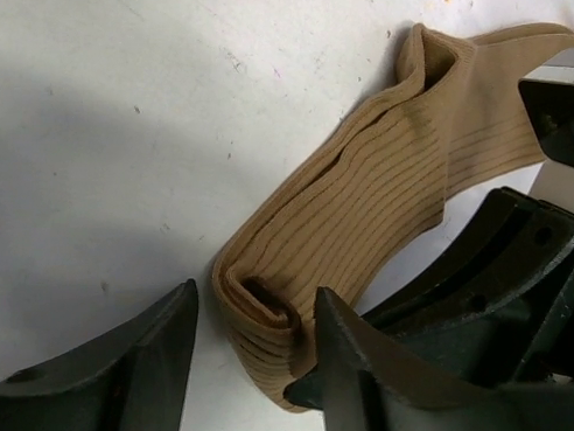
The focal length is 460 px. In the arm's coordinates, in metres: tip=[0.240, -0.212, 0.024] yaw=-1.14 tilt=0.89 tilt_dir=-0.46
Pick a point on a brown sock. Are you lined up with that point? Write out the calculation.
Brown sock: at (449, 129)
Spot straight below the gripper: (235, 284)
Offset right in the picture ≈ 0.117 m
Offset up in the picture ≈ 0.043 m
Picture right, in the arm's axes = (cos(yaw), sin(yaw)) = (cos(-1.14), sin(-1.14)) = (0.418, -0.909)
Picture up, in the arm's axes = (-sin(yaw), cos(yaw)) = (0.909, 0.418)
Move = offset right × picture right + offset up × picture up = 0.117 × (0.418, -0.909) + 0.043 × (0.909, 0.418) = (0.088, -0.088) m
Goal = tip + move = (0.240, -0.212) + (0.088, -0.088) = (0.328, -0.300) m
Length of the move = √(0.088² + (-0.088)²) = 0.124 m
Lined up (within 0.02 m)? 0.124 ≥ 0.02, so no
